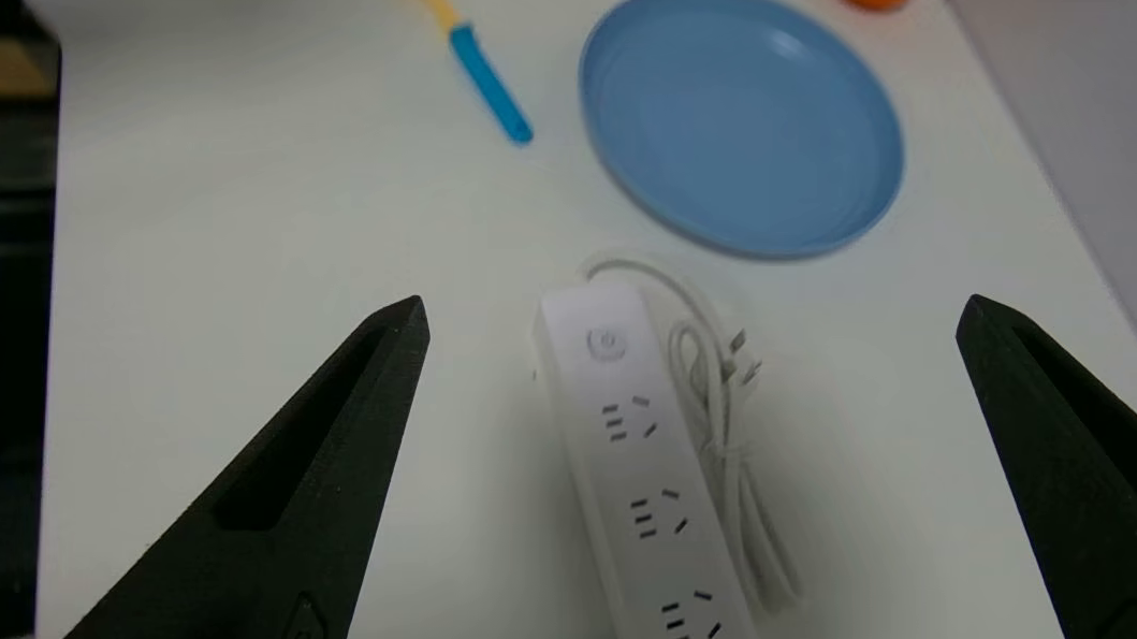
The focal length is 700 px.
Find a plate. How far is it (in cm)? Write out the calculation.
Location: (737, 109)
Edge pixels: (587, 41), (891, 202)
Size in the image = √((891 − 587)² + (202 − 41)²) = 344 px
Actual size ≈ 20.1 cm
Depth = focal length × actual size / size in the image = 700 × 20.1 / 344 = 40.9 cm
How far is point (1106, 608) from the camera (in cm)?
7.7
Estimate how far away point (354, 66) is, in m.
0.382
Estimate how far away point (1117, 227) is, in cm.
44.2
